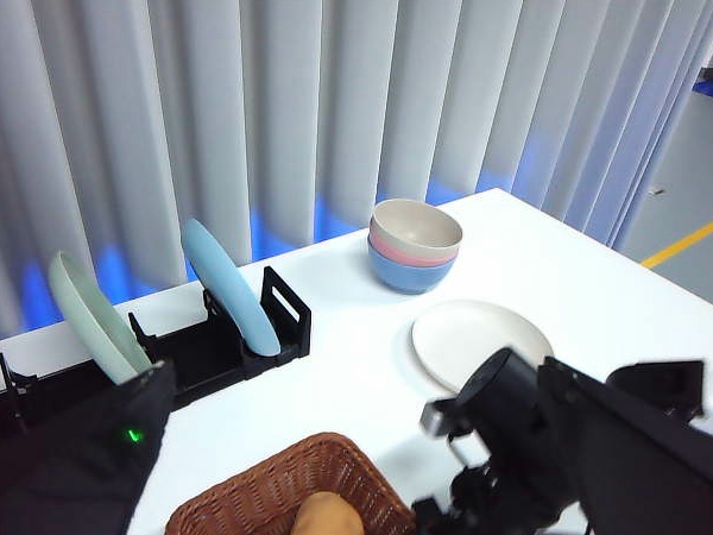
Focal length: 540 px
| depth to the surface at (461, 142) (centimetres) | 110.0 |
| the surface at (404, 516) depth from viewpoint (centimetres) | 49.9 |
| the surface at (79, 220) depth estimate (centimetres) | 71.8 |
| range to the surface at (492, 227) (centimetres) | 111.1 |
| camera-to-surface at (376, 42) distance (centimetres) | 83.2 |
